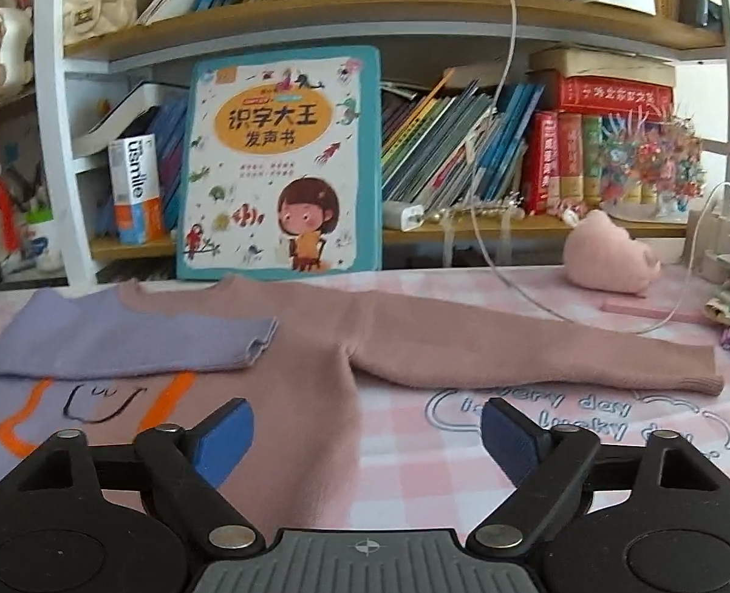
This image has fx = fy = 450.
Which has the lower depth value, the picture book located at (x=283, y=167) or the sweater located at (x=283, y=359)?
The sweater.

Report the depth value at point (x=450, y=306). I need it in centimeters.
39.7 centimeters.

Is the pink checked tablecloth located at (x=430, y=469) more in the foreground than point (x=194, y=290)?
Yes.

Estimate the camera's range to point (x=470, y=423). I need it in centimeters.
26.4 centimeters.

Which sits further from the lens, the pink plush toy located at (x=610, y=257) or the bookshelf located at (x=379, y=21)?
The bookshelf.

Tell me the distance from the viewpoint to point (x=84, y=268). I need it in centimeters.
53.7 centimeters.

